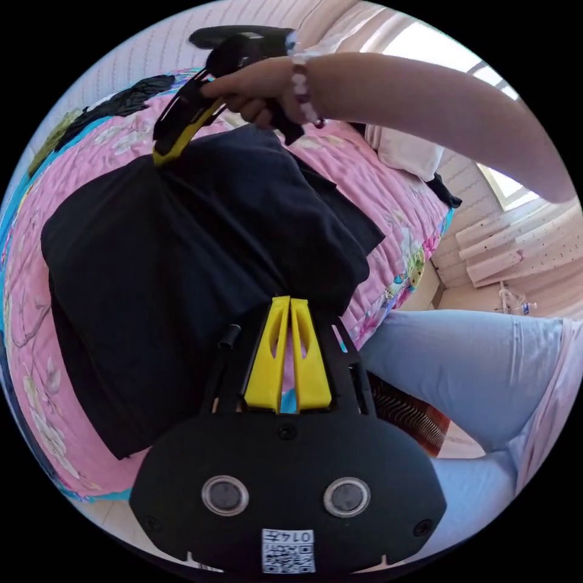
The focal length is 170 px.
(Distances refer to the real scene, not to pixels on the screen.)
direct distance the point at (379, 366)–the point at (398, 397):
116 mm
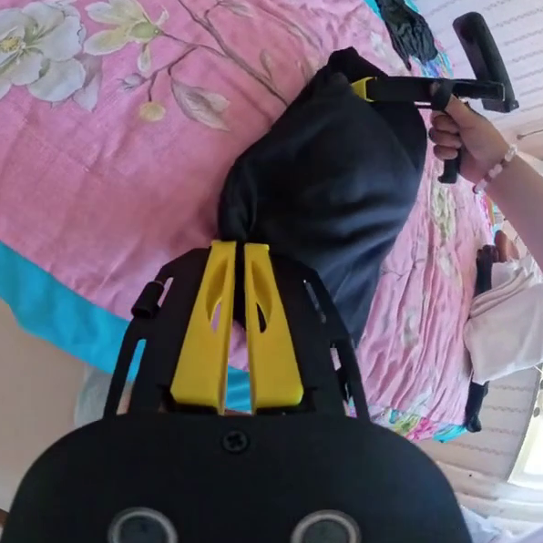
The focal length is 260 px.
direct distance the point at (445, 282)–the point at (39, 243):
823 mm
